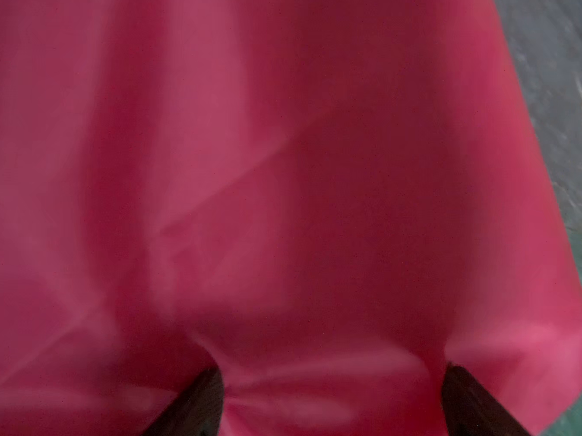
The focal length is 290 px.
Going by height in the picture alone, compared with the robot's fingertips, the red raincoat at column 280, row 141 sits higher.
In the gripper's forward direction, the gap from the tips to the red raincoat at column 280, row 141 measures 3.3 centimetres.
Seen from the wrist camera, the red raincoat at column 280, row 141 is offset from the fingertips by 1.7 centimetres left.
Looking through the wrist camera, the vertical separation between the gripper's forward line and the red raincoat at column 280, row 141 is 6.6 centimetres up.
